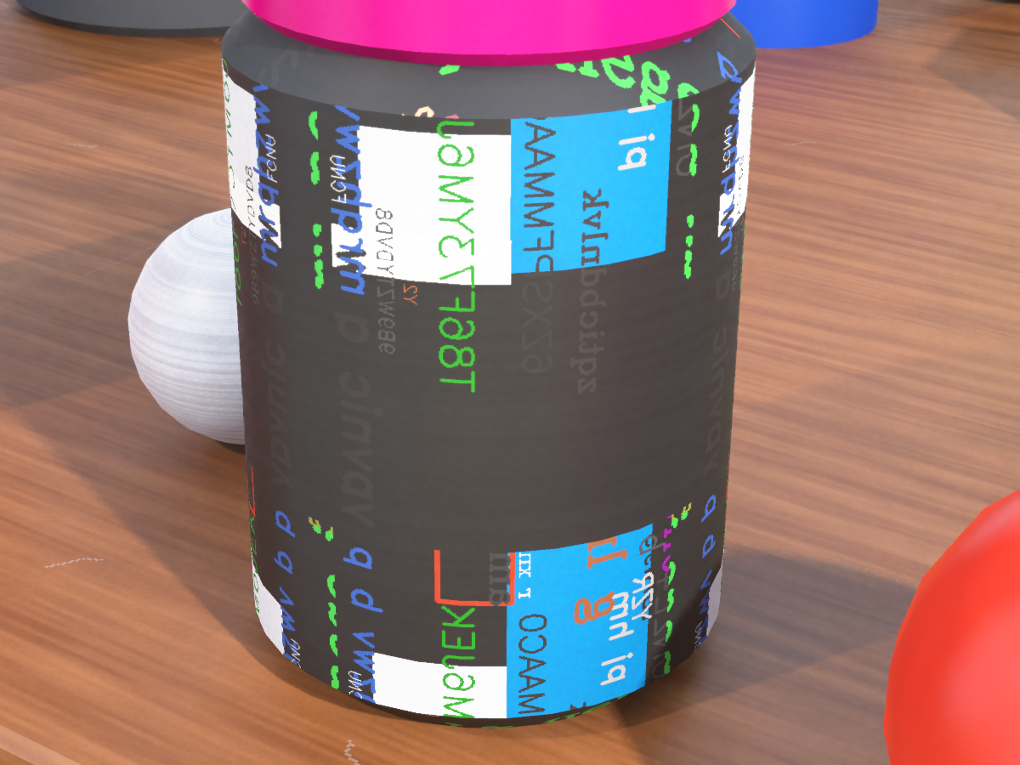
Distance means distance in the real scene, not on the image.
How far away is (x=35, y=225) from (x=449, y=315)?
239 millimetres

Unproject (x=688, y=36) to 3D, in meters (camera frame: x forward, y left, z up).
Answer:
(0.236, -0.022, 0.043)

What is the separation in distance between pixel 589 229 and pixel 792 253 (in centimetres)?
21.0

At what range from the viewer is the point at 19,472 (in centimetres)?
33.6

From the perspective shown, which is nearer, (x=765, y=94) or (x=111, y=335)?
(x=111, y=335)

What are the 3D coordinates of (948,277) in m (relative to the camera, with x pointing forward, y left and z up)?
(0.422, -0.098, 0.023)

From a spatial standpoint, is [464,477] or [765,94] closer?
[464,477]

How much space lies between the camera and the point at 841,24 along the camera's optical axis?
595 mm

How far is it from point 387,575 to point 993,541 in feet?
0.271

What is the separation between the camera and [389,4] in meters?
0.222

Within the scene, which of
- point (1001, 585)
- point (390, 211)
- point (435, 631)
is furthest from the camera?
point (435, 631)

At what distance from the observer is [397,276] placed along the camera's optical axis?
9.20 inches

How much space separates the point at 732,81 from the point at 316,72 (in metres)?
0.053

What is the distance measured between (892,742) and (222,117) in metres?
0.350

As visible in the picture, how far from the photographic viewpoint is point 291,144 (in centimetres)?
23.4

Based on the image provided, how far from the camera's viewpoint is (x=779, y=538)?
31.7 cm

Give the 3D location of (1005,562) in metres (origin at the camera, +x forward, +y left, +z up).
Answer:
(0.206, -0.054, -0.020)

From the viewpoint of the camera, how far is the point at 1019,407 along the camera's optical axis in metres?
0.363

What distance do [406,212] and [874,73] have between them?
366 millimetres

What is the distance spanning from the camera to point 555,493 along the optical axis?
0.808 feet

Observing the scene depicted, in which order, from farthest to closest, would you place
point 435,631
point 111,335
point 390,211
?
point 111,335 > point 435,631 > point 390,211

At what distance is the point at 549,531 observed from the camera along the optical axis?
0.815ft

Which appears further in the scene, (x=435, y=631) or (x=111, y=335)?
(x=111, y=335)
